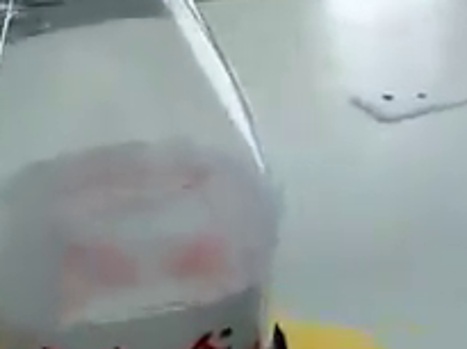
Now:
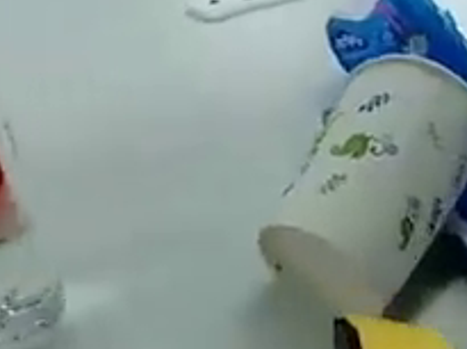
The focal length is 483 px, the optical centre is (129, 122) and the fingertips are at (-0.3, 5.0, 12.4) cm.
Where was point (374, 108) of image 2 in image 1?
out of view
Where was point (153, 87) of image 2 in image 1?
[327, 196]
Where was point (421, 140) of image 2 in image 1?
out of view
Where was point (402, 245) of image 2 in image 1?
out of view
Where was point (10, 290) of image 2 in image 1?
out of view
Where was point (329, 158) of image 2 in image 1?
out of view
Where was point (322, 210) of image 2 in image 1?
out of view
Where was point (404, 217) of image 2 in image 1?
out of view
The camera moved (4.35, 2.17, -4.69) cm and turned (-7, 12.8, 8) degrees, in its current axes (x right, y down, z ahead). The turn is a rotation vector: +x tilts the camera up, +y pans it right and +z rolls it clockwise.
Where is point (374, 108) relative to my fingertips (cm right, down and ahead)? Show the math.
Same point in image 1: out of view, so can't triangulate
Estimated depth ≈ 15.2 cm
Right of the camera ≈ 8.5 cm
Down from the camera ≈ -0.5 cm
From the fingertips = (right, down, depth) − fingertips = (8.5, -0.5, 15.2) − (-0.3, 5.0, 12.4) = (8.8, -5.5, 2.8) cm
Between the fingers? no
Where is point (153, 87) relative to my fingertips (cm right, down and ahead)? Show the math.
Same point in image 1: (327, 196)
Lens distortion: too large to triangulate
Estimated depth ≈ 33.6 cm
Right of the camera = (x − centre x) × depth ÷ focal length = (153 − 129) × 33.6 ÷ 483 = 1.7 cm
Down from the camera = (y − centre y) × depth ÷ focal length = (87 − 122) × 33.6 ÷ 483 = -2.4 cm
From the fingertips = (right, down, depth) − fingertips = (1.7, -2.4, 33.6) − (-0.3, 5.0, 12.4) = (2.0, -7.4, 21.2) cm
Between the fingers? no
